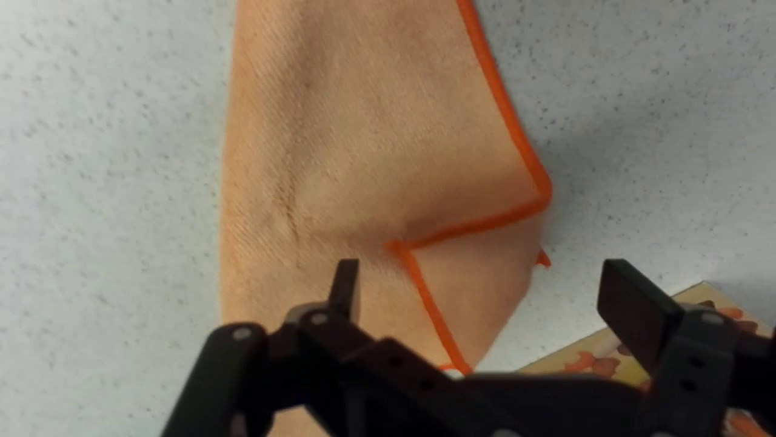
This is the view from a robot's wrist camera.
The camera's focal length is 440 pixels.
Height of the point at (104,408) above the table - 0.0 cm.
